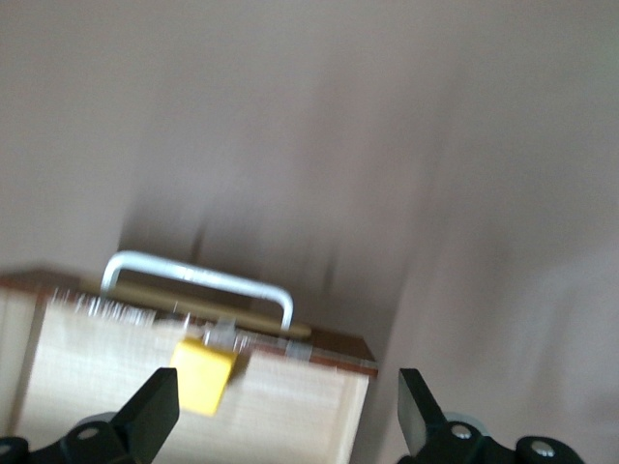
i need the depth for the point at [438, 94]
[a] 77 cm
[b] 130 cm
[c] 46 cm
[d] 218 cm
c
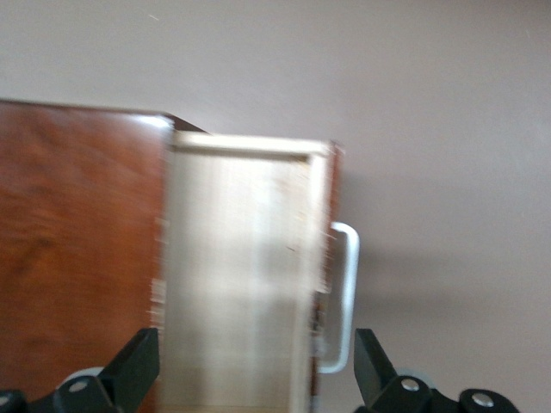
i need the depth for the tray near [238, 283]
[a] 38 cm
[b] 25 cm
a
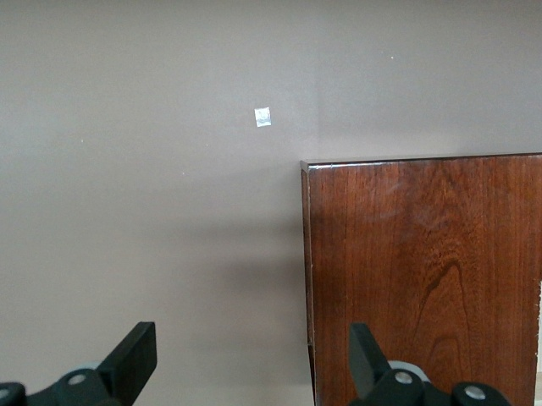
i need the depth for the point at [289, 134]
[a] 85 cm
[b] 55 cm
b
